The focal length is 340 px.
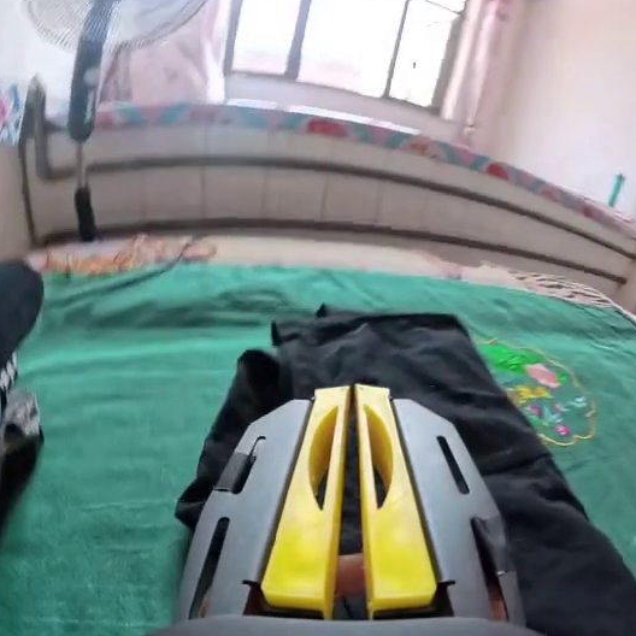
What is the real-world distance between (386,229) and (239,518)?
1384mm

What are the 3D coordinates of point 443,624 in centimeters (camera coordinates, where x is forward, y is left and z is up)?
(3.8, -2.0, -5.0)

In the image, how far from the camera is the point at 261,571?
2.22 inches

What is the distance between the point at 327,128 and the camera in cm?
111.7

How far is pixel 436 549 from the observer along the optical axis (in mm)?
57

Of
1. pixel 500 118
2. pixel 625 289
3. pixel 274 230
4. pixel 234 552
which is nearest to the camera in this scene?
pixel 234 552

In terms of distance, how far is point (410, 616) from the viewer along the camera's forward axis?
1.87 inches

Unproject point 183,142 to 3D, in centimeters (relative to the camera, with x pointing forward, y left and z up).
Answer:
(103.4, 44.7, 59.5)

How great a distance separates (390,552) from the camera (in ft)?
0.19

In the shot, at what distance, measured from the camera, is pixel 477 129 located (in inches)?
113.42

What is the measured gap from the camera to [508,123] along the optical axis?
281.6 centimetres

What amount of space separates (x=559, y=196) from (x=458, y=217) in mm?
675

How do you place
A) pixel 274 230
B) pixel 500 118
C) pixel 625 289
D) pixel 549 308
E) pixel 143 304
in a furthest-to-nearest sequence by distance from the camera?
pixel 500 118, pixel 625 289, pixel 274 230, pixel 549 308, pixel 143 304

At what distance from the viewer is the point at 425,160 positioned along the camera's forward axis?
1247 mm

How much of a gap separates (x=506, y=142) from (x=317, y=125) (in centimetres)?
278.6

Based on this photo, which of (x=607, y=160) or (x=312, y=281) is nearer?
(x=312, y=281)

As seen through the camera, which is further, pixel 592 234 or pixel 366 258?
pixel 592 234

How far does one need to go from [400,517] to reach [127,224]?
129.3cm

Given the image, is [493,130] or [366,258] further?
[493,130]

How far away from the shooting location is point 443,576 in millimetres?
51

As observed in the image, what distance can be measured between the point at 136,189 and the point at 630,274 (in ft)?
10.15

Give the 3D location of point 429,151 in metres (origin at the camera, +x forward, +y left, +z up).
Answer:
(1.227, -0.411, 0.672)
